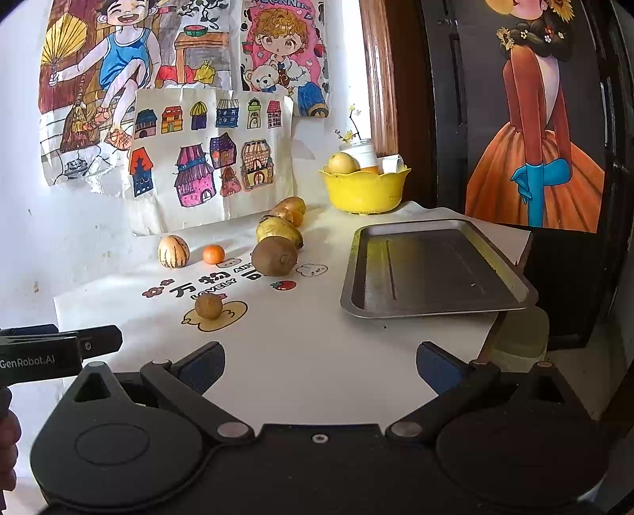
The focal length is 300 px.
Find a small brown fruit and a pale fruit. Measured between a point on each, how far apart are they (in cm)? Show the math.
Small brown fruit: pixel (209, 306), depth ≈ 28.0 cm
Pale fruit: pixel (342, 163), depth ≈ 56.1 cm
Offset in the image plane ≈ 29.4 cm
Depth offset = 56.1 - 28.0 = 28.1 cm
Total distance = sqrt(offset in the image plane^2 + depth offset^2) = sqrt(29.4^2 + 28.1^2) = 40.7 cm
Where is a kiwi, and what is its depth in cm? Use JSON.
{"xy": [274, 256], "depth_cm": 35.4}
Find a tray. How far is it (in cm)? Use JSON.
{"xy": [432, 269], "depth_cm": 35.2}
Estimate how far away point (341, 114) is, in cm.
69.3
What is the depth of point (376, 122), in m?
0.674
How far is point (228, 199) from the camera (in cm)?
53.4
